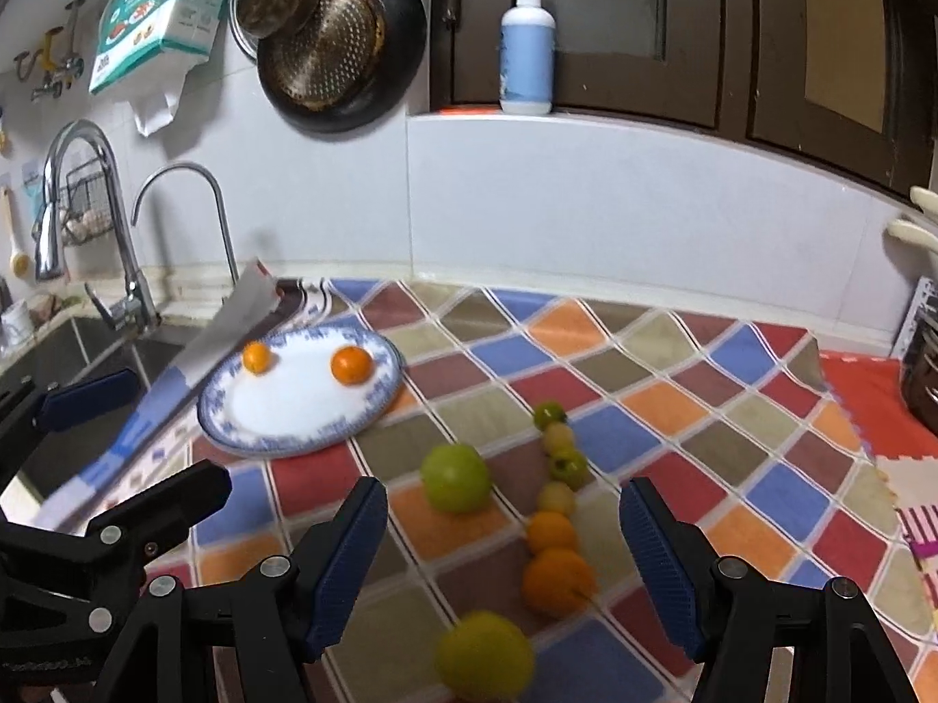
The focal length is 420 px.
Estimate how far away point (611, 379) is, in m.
0.42
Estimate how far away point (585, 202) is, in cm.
43.8
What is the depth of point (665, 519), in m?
0.09
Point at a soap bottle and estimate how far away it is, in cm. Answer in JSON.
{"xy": [527, 45], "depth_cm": 35.1}
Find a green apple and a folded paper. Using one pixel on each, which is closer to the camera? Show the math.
Green apple: pixel (454, 477), depth ≈ 25.9 cm
Folded paper: pixel (224, 336), depth ≈ 44.1 cm
Depths: 25.9 < 44.1
Closer: green apple
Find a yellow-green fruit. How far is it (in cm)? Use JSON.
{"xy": [485, 655], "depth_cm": 15.8}
